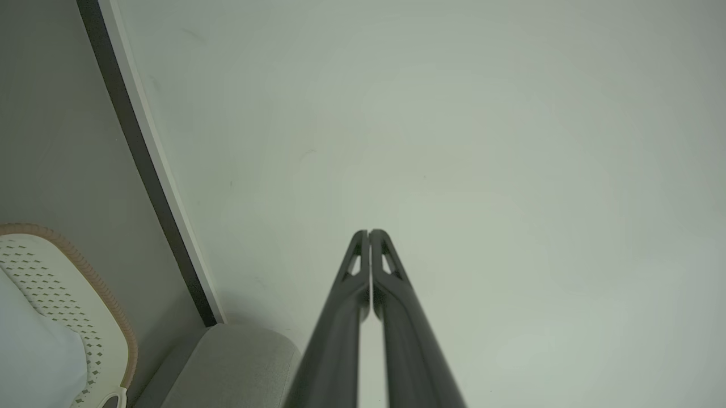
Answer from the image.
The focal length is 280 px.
Operator: How far away does the seat @ x=238, y=363 sit from the point where this was shot? Tell me briefly.
Robot: Approximately 60.8 cm.
Operator: How far does the point at x=661, y=191 lie from the point of view of this shot? Tell me briefly.
Robot: 58.1 cm or so.
Operator: The point at x=240, y=321 vs the basket @ x=85, y=272: is the first one farther from the camera? (yes/no)
Robot: Yes.
Operator: Distance, the basket @ x=85, y=272 to the seat @ x=238, y=363? Tell me briefly.
Robot: approx 38.0 cm
Operator: From where this photo was taken, how far away is the point at x=151, y=194? Tell me briefly.
Robot: Estimated at 62.5 cm.
Operator: Guess how far the point at x=658, y=245 is from the lens. Tell me briefly.
Robot: Roughly 65.2 cm.
